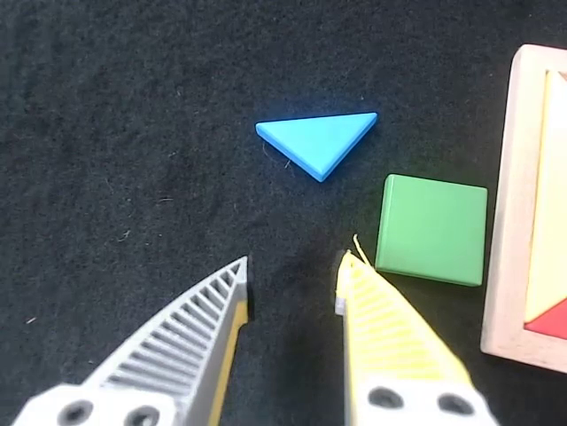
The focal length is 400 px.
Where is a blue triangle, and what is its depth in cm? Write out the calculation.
Location: (319, 140)
Edge pixels: (316, 117), (321, 181)
Size in pixels = √((321 - 316)² + (181 - 117)²) = 64 px
Real size ≈ 2.6 cm
Distance from the camera = focal length × real size / size in pixels = 400 × 2.6 / 64 = 16.2 cm
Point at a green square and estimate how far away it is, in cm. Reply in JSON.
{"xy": [433, 229], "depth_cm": 14.1}
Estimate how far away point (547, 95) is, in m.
0.155
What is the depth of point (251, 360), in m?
0.145
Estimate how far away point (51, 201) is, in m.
0.167
